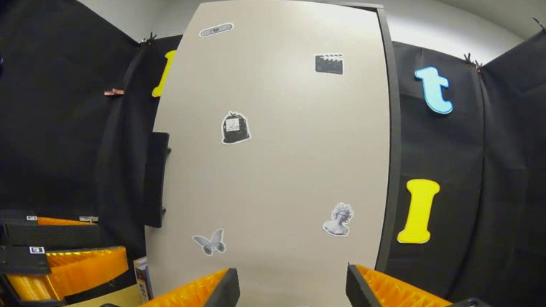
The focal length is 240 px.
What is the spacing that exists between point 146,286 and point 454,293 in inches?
53.43

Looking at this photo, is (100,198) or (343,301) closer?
(343,301)

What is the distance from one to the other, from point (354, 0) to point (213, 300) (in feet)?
5.768

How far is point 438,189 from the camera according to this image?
845mm

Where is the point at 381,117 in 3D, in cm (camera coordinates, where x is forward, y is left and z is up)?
(32.0, -16.3, 6.4)

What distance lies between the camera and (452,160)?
33.46 inches

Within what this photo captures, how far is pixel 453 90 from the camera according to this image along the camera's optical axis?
899mm

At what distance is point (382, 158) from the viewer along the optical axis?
12.10 inches

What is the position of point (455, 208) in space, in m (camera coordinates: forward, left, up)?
(0.808, -0.856, -0.282)

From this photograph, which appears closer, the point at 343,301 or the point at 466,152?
the point at 343,301

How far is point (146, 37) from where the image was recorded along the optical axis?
52.64 inches

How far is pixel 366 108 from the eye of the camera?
1.062 feet

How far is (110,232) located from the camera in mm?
932

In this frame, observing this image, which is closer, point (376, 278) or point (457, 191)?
point (376, 278)

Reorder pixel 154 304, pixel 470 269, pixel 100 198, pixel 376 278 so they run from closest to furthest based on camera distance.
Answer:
pixel 154 304
pixel 376 278
pixel 470 269
pixel 100 198

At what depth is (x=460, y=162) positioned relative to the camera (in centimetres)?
83.8

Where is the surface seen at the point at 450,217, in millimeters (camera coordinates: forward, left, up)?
(806, -832, -331)

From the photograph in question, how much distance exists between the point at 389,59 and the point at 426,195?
2.665ft

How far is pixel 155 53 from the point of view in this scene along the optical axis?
1.155 meters

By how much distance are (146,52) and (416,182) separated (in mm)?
1727

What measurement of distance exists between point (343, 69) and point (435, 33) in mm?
1406

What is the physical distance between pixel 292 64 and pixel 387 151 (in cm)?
21.3

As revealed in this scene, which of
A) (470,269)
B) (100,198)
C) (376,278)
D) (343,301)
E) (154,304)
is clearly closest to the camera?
(154,304)
